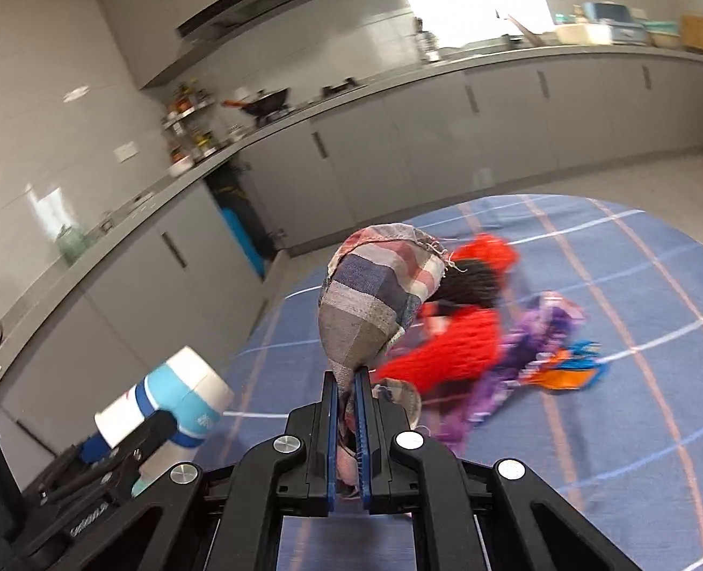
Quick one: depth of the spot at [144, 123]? about 1.629 metres
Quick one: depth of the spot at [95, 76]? about 1.204 metres
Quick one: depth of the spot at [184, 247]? about 1.113 metres
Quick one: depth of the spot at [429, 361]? about 0.230 metres
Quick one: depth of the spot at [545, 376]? about 0.211 metres
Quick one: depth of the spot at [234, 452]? about 0.257 metres
